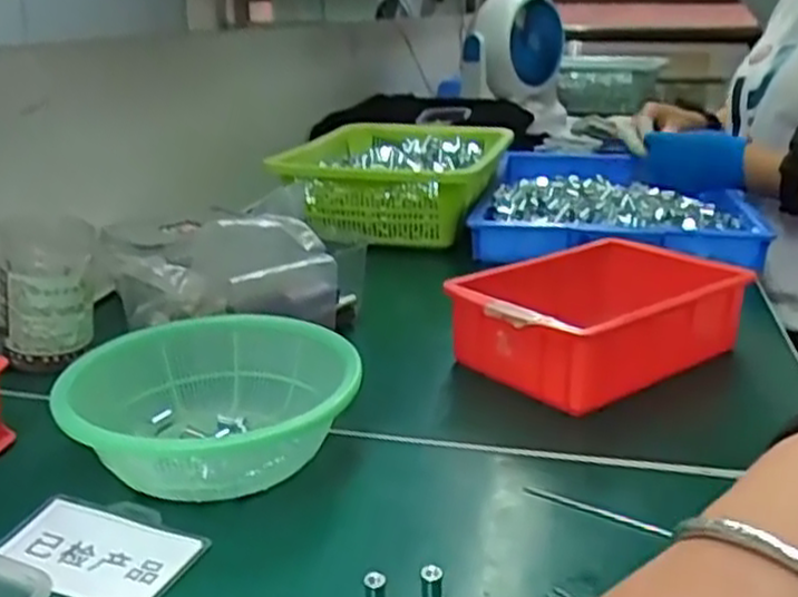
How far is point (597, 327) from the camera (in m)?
0.57
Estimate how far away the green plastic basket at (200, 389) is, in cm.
47.8
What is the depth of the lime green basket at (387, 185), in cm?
99.3
